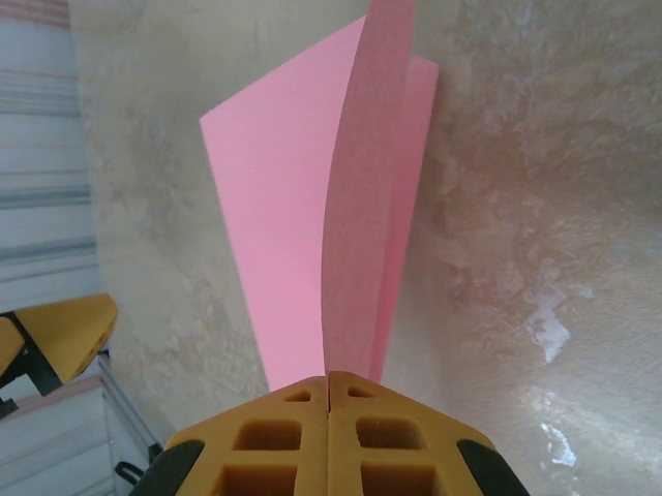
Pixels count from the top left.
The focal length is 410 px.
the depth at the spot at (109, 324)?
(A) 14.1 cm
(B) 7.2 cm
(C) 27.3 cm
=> C
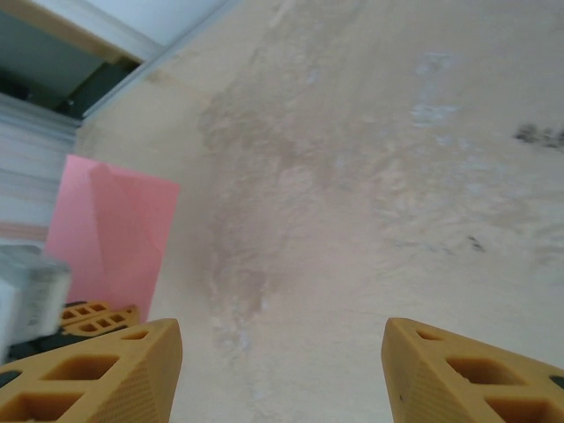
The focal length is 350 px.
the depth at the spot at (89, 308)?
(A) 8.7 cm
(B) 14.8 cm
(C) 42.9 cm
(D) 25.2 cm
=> D
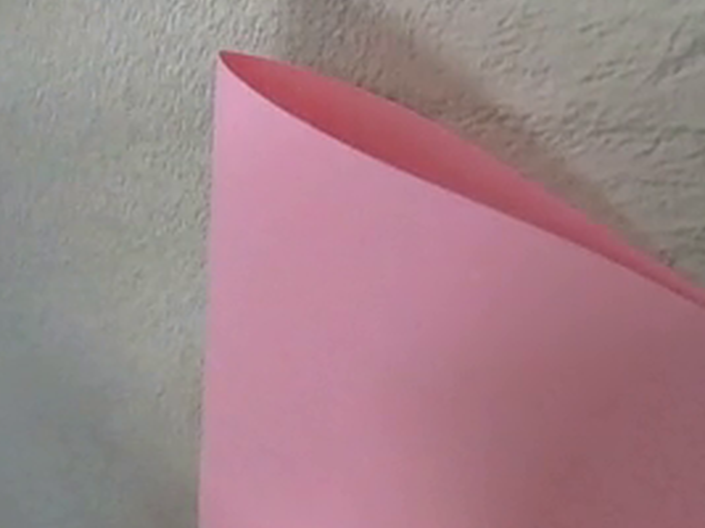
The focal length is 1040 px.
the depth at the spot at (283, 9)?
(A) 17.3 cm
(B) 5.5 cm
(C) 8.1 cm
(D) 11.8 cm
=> C
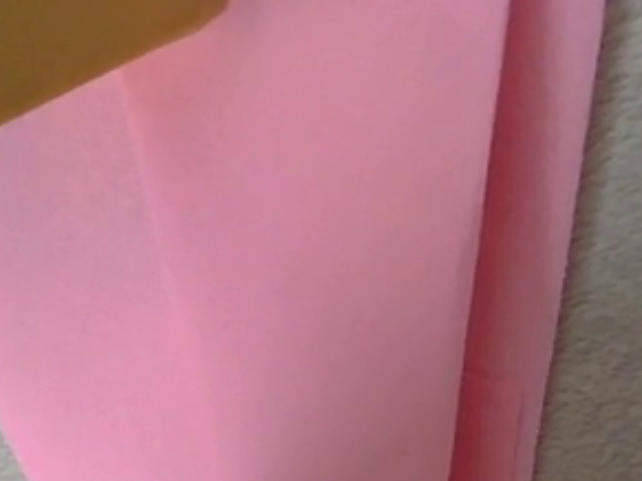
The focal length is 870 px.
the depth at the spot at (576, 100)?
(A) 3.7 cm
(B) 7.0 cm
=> B
